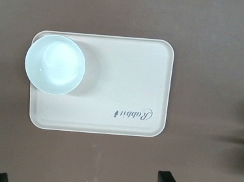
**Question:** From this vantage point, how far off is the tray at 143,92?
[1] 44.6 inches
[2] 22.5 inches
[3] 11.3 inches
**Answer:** 2

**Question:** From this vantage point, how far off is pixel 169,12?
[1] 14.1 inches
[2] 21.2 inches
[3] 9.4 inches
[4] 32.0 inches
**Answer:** 2

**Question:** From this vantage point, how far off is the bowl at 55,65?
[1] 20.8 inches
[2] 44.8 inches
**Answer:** 1

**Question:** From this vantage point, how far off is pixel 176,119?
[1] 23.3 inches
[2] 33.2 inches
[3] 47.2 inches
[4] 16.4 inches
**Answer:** 1

